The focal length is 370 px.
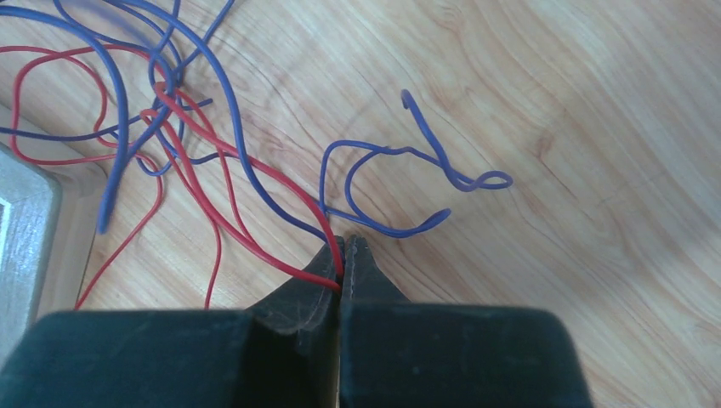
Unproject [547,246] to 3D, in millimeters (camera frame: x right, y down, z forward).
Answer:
(71, 17, 135)

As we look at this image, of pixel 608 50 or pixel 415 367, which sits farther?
pixel 608 50

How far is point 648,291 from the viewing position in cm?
13.2

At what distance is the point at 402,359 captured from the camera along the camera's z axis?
3.0 centimetres

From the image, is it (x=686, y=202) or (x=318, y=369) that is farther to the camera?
(x=686, y=202)

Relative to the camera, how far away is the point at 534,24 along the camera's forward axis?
0.116 metres

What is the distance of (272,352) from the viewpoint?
0.147ft

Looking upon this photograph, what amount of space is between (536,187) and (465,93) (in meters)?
0.042

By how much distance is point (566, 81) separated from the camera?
0.390 ft

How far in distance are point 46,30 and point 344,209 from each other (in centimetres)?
15.2

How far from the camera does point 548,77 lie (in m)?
0.120

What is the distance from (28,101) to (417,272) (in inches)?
7.72

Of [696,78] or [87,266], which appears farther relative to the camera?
[87,266]

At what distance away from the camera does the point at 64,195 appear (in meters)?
0.154

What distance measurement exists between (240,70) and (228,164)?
3.9 cm

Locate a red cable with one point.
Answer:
[290, 186]

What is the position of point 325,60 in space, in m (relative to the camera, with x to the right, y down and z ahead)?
(-0.012, -0.052, 0.135)

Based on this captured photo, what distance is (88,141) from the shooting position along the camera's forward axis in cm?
16.9
